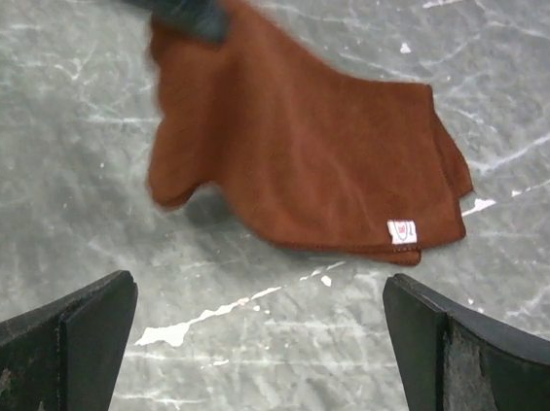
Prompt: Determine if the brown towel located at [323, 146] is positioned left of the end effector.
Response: Nope.

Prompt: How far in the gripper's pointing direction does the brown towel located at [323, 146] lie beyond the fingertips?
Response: 21 centimeters.

